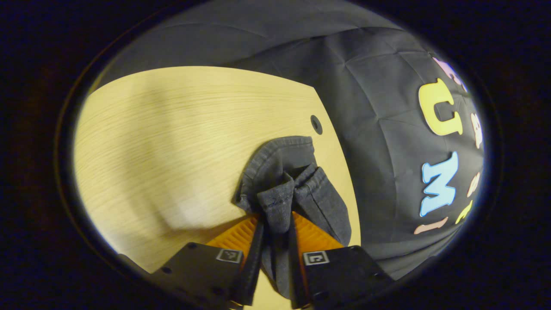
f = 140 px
> Would you say the spot at (181, 246) lies more than 5 cm from where the camera is?
a. No
b. Yes
b
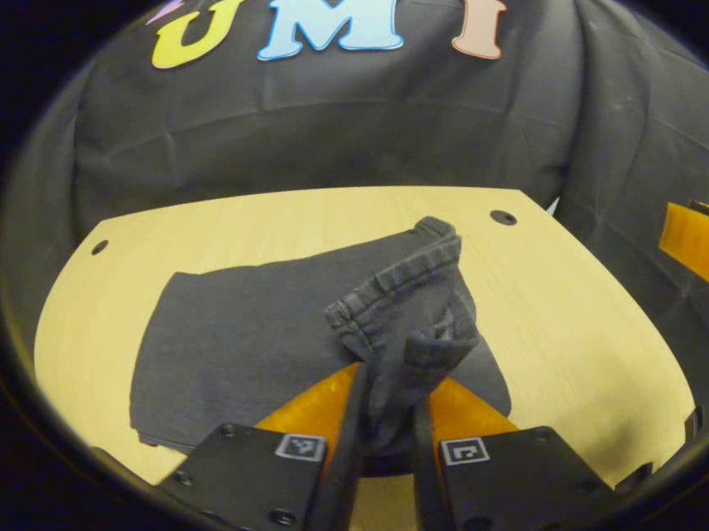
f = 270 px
> Would you say the spot at (331, 284) lies more than 60 cm from where the camera is?
a. No
b. Yes
a
